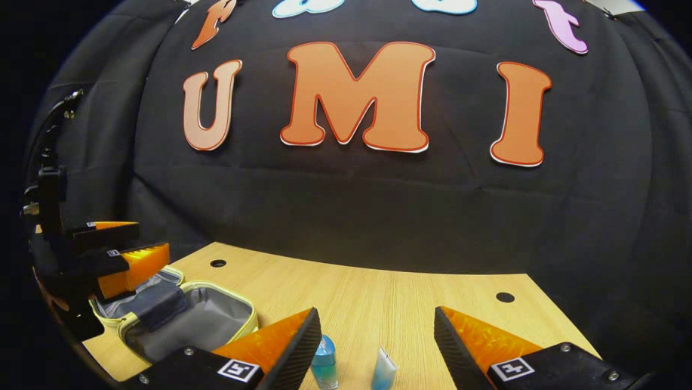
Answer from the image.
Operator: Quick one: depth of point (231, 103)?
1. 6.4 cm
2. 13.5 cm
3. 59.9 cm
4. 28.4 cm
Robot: 3
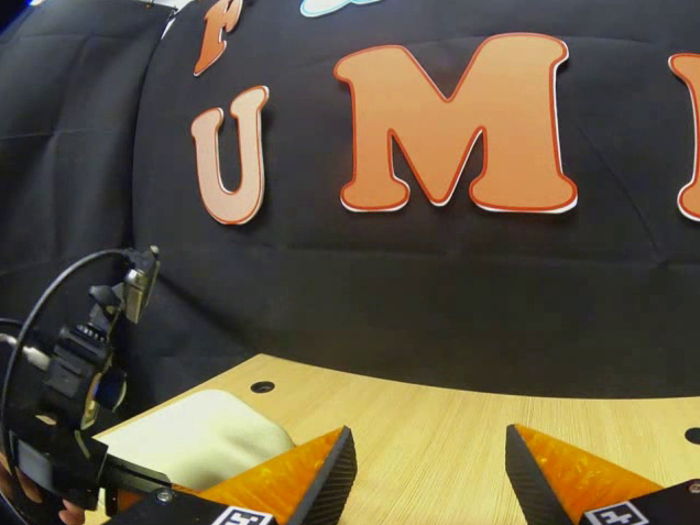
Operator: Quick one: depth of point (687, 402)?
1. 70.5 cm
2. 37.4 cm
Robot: 2
